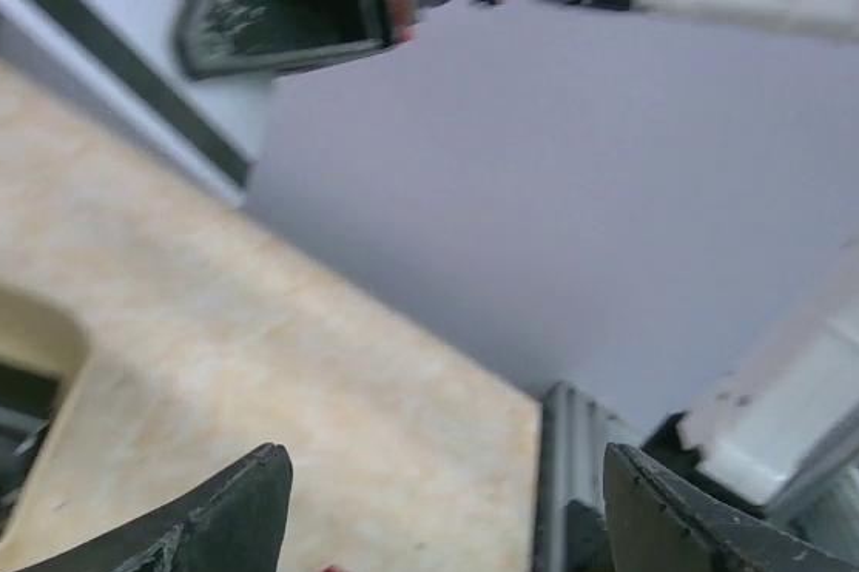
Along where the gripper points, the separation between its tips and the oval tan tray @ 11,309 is 177 mm.
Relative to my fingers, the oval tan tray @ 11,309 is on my left.
